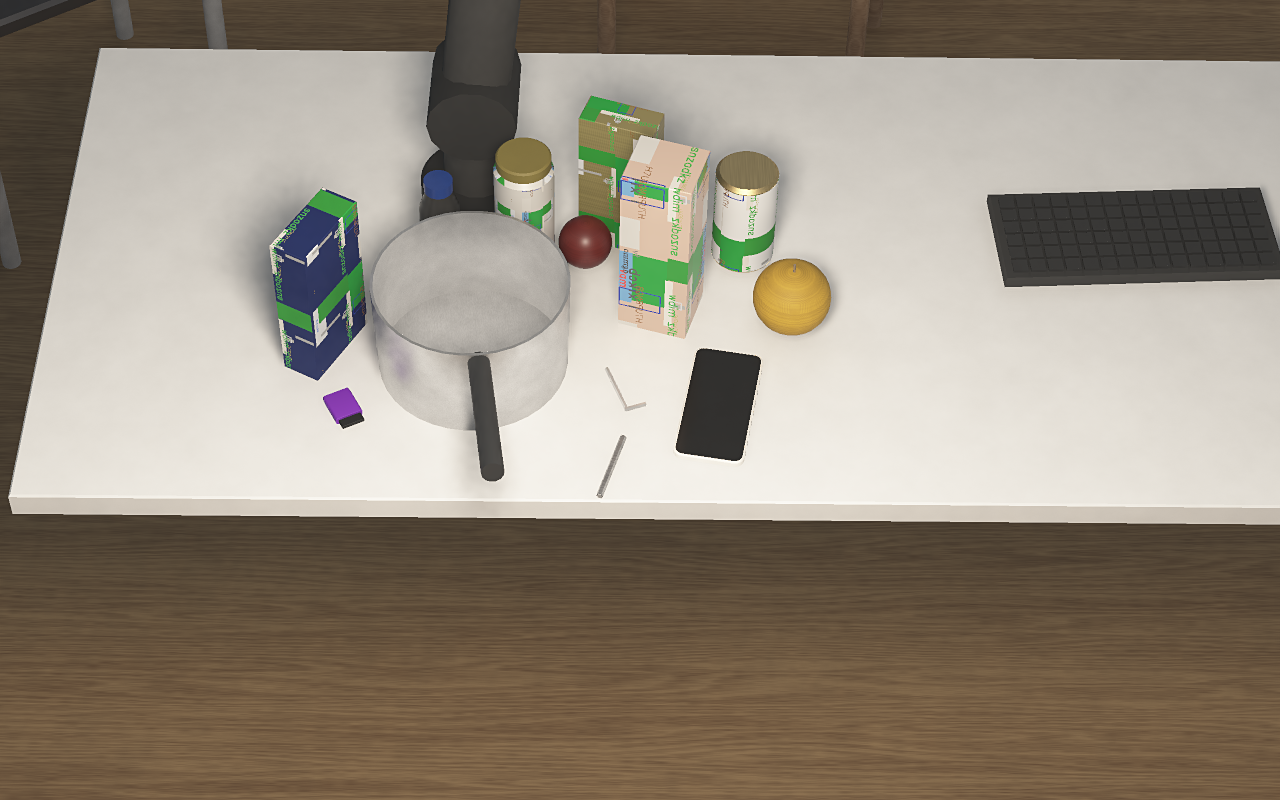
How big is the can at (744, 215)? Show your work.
Actual span ≈ 13.2 cm
Endpoints: (741, 272), (748, 151)
Span in pixels = √((748 - 741)² + (272 - 151)²) = 121 px
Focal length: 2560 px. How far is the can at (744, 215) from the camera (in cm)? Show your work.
Distance = focal length · actual span / span in pixels = 2560 · 13.2 / 121 = 279.3 cm
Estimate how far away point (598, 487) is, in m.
2.526
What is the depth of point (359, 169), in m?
2.817
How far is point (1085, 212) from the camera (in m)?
2.770
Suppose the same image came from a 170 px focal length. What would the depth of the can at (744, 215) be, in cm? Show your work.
Distance = focal length · actual span / span in pixels = 170 · 13.2 / 121 = 18.5 cm
